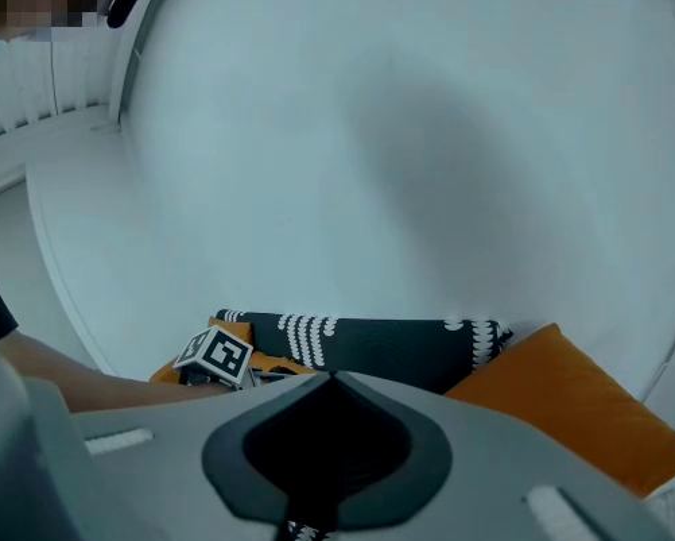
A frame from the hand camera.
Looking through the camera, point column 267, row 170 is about 601mm away.
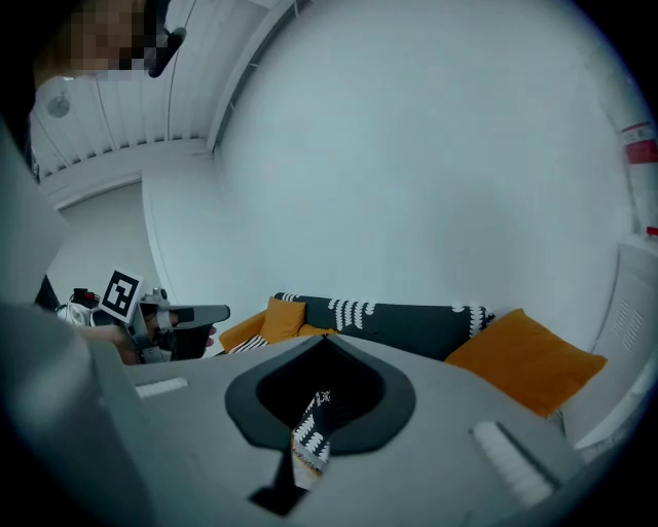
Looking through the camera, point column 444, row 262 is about 512mm away.
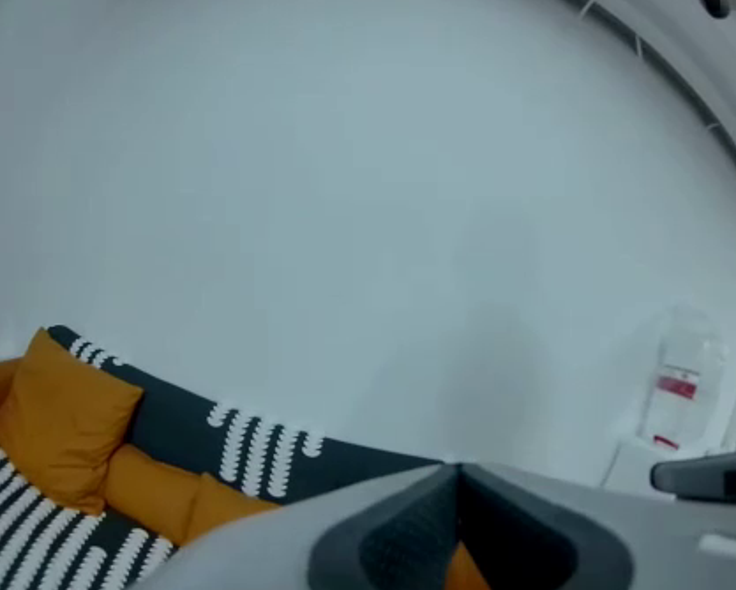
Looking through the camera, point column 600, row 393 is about 682mm away.
